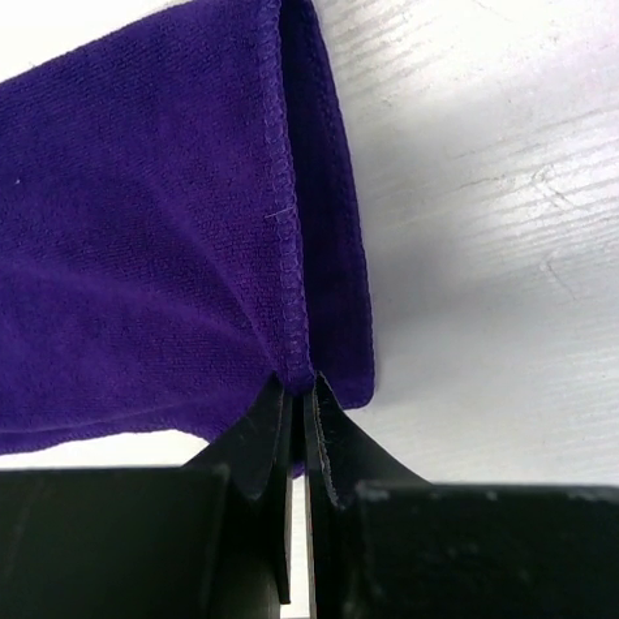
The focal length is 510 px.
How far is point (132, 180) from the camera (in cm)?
16.5
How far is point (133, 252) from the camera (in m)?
0.172
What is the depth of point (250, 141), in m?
0.147
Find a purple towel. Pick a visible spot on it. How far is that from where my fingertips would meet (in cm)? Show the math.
Where the fingertips would meet: pixel (298, 382), depth ≈ 14.9 cm
Purple towel: pixel (117, 235), depth ≈ 17.3 cm
Ahead = object depth - fingertip depth = 17.3 - 14.9 = 2.4 cm
Right of the fingertips ≈ -6.1 cm
Down from the fingertips ≈ -4.7 cm
Total distance = sqrt(ahead^2 + right^2 + down^2) = sqrt(2.4^2 + (-6.1)^2 + (-4.7)^2) = 8.1 cm
